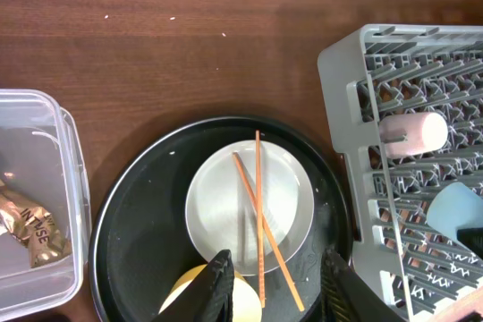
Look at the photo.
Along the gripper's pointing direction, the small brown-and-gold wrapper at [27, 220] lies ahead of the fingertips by 6.7 inches.
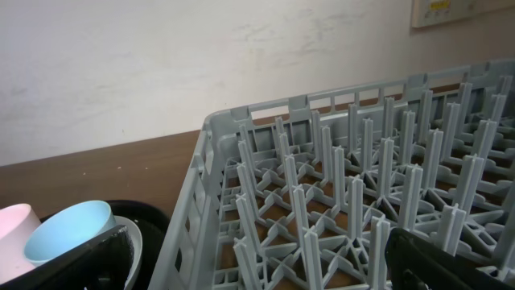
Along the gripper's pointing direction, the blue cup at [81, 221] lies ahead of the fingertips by 6.0 inches.
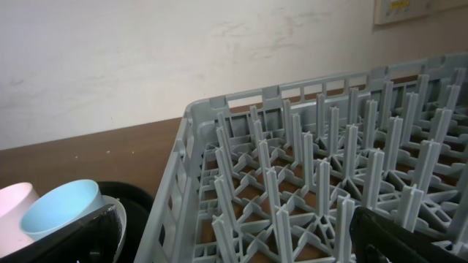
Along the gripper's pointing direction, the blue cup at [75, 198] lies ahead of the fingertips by 6.0 inches.
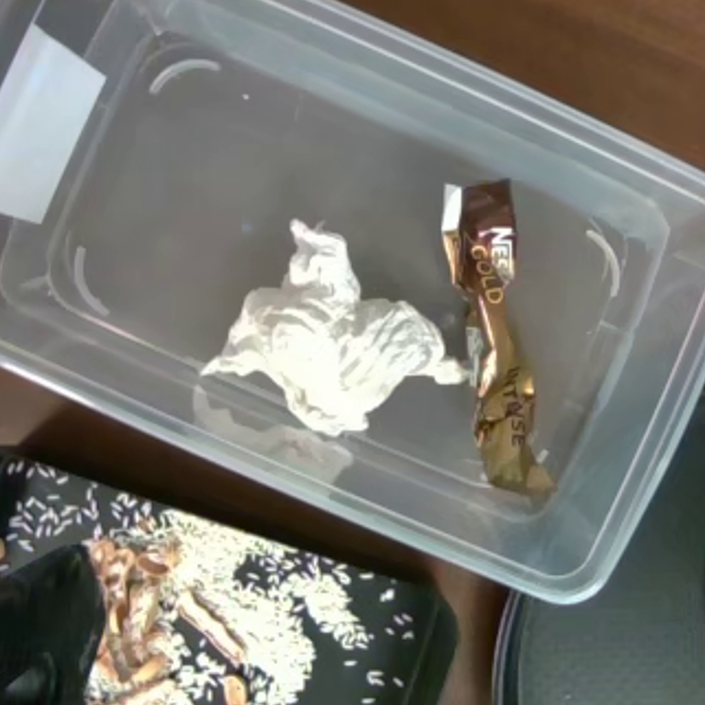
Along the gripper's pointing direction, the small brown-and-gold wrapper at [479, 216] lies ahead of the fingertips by 10.4 inches.
